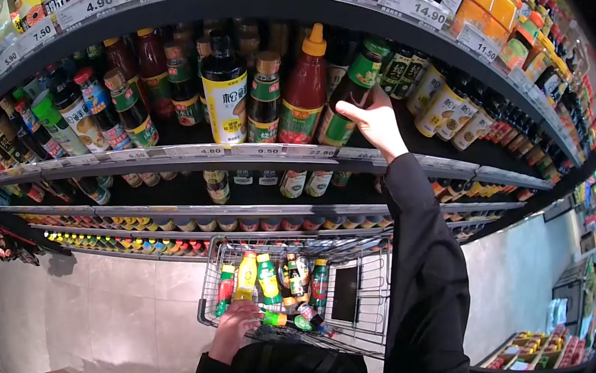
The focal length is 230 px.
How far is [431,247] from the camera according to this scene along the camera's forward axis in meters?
0.292

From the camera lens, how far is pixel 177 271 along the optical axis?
129.1 cm

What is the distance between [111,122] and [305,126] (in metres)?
0.344

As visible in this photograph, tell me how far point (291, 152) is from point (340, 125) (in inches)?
4.11

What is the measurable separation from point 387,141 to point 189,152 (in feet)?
1.101

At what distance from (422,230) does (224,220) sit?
2.462 ft

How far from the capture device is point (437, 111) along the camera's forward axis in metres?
0.452

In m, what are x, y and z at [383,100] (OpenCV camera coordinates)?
(0.136, -0.135, 0.326)

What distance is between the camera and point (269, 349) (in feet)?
1.601

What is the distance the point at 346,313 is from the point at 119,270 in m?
1.479

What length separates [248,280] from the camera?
90.2 cm

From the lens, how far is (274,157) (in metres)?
0.433

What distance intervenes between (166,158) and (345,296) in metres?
0.790

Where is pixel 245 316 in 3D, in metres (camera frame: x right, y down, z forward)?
(-0.105, 0.271, 0.420)

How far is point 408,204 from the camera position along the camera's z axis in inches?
12.47

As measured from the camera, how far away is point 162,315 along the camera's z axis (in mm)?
1121

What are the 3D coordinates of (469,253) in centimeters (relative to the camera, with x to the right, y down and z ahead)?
(155.1, 54.6, 156.9)

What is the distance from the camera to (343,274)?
87.4 cm
